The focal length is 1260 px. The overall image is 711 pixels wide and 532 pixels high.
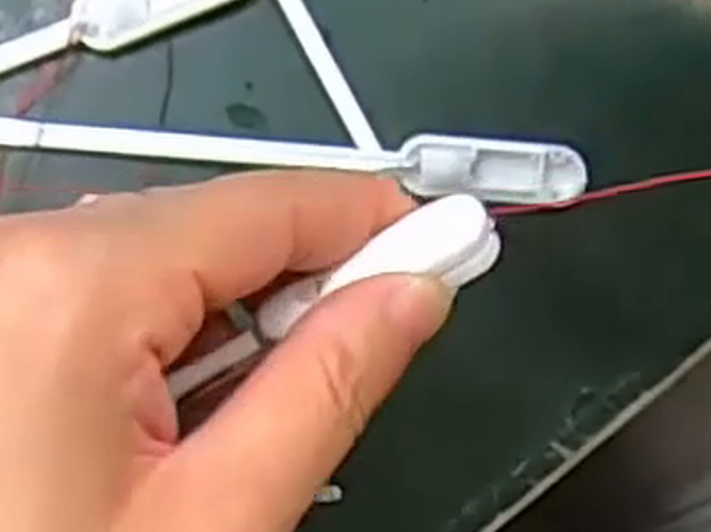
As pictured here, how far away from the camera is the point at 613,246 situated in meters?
0.308

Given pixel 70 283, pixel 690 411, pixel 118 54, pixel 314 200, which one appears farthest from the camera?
pixel 690 411

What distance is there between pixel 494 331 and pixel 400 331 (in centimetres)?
9.4

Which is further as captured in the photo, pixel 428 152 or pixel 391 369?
pixel 428 152

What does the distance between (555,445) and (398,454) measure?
39 millimetres

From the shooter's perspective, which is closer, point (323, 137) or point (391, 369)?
point (391, 369)

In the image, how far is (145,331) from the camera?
7.18 inches

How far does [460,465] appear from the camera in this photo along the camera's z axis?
30.4 centimetres

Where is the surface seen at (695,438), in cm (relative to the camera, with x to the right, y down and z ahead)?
(12.5, 6.3, 45.4)

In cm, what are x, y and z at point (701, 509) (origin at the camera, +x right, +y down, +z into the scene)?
(12.7, 8.9, 45.4)

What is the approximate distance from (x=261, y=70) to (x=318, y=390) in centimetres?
12.5

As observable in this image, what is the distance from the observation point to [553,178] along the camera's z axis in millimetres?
304

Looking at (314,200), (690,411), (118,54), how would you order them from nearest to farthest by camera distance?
(314,200)
(118,54)
(690,411)

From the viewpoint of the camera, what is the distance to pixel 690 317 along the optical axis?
311 mm

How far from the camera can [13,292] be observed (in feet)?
0.573

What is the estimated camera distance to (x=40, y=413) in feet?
0.567

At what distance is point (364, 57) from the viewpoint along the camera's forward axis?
306 millimetres

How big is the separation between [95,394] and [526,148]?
156mm

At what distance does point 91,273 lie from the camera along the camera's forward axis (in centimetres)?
17.6

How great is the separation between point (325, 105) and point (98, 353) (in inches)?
5.53

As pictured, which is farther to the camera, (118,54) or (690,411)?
(690,411)

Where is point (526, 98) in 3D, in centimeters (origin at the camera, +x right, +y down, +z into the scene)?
(4.2, -4.1, 30.8)

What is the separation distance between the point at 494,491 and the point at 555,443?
1.9 cm
